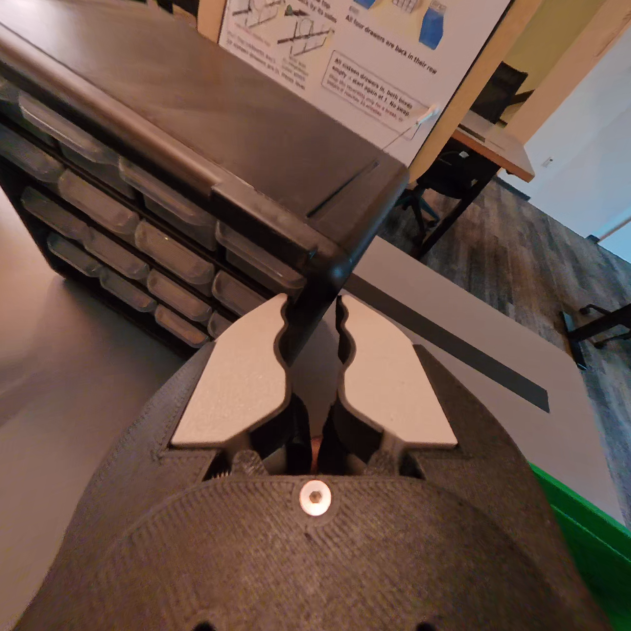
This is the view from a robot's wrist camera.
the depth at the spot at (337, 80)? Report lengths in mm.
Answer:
Roughly 309 mm
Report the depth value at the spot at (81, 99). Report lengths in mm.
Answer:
Roughly 119 mm
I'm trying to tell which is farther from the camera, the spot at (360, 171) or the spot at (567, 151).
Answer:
The spot at (567, 151)
